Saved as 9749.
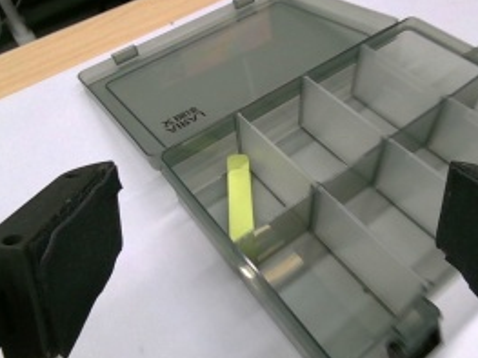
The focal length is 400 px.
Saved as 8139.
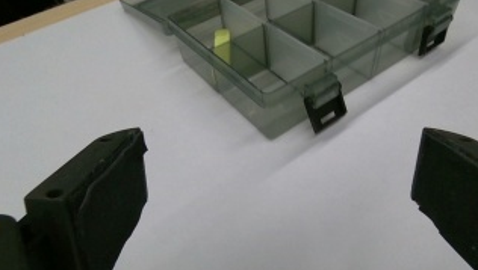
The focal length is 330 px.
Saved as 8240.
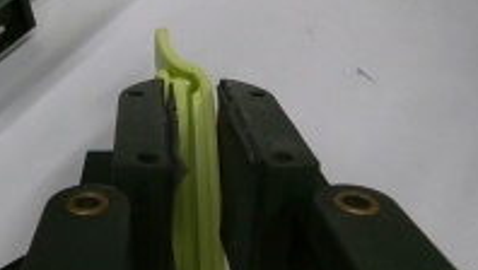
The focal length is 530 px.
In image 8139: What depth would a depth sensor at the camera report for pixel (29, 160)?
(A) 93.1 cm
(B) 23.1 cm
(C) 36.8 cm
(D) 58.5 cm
B
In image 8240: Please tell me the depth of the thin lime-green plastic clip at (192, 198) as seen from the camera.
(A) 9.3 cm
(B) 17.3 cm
A
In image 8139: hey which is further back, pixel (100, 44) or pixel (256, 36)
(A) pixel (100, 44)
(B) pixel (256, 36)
A
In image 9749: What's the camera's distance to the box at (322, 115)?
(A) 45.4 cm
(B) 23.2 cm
B
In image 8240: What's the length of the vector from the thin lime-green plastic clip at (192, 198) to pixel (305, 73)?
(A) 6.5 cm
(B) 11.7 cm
A
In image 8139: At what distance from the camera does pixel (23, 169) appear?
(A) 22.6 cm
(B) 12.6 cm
A
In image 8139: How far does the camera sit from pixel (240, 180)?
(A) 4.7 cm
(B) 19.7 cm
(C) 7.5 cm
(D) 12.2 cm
B
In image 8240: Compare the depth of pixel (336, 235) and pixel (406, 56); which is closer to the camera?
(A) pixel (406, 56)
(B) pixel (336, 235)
B
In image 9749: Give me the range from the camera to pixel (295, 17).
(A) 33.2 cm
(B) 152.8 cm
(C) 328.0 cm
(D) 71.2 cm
A
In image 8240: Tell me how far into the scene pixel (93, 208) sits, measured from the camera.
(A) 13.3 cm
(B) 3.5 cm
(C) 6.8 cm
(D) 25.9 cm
C
